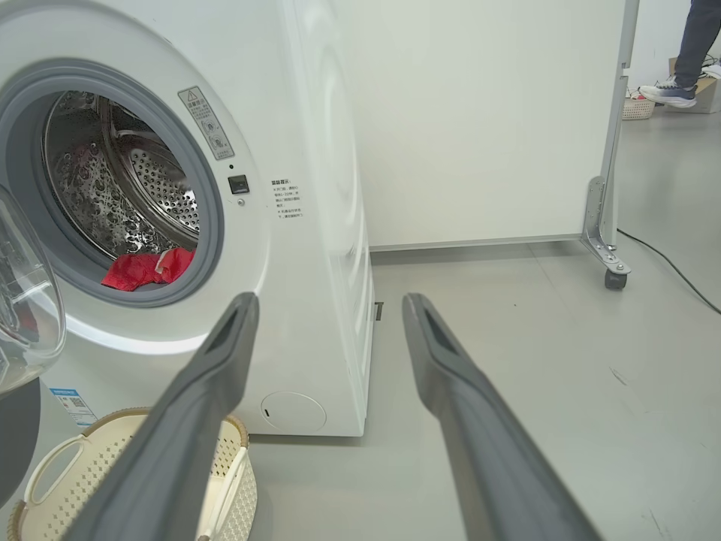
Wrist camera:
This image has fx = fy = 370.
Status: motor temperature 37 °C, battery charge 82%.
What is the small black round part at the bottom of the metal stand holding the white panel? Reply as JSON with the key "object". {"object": "caster wheel"}
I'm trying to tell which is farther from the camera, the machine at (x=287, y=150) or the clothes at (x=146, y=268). the clothes
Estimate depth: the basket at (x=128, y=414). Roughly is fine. 0.48 m
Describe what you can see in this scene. A white front-loading washing machine stands with its door open and a red cloth at the opening, and a cream-coloured basket sits on the floor in front of it. Two grey gripper fingers reach in from the bottom of the view. Behind them are a large white panel on a wheeled stand, a smooth grey floor, and part of a person in dark trousers.
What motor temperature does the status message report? The motor temperature is reported as 37 °C.
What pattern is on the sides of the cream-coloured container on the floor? Its sides are covered in rows of small holes.
